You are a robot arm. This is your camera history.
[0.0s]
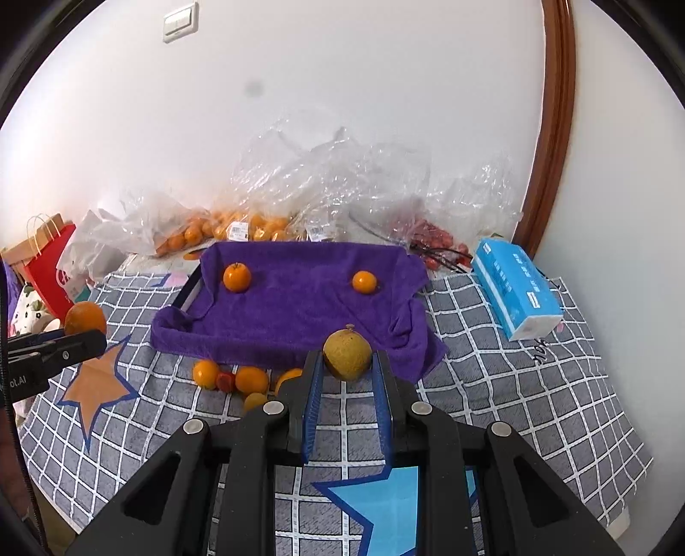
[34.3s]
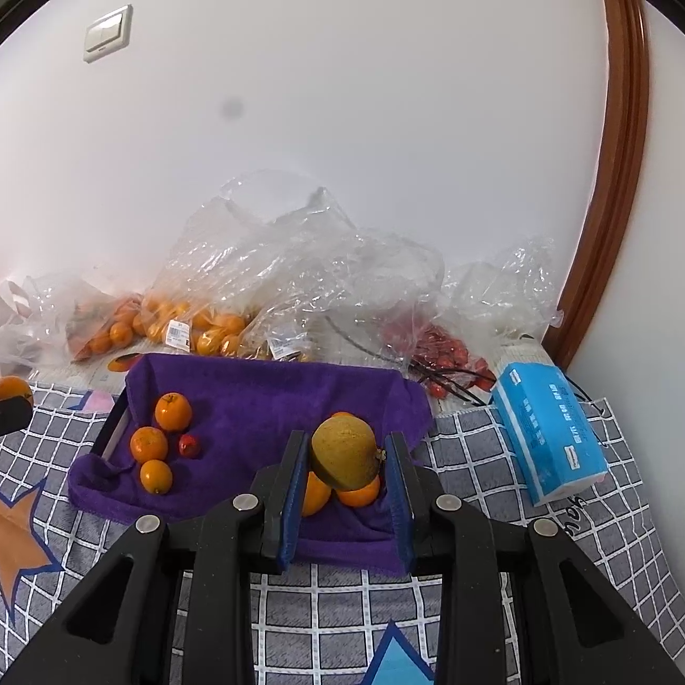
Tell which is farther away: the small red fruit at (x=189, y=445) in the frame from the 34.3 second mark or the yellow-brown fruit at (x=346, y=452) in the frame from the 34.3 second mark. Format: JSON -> {"value": "small red fruit"}
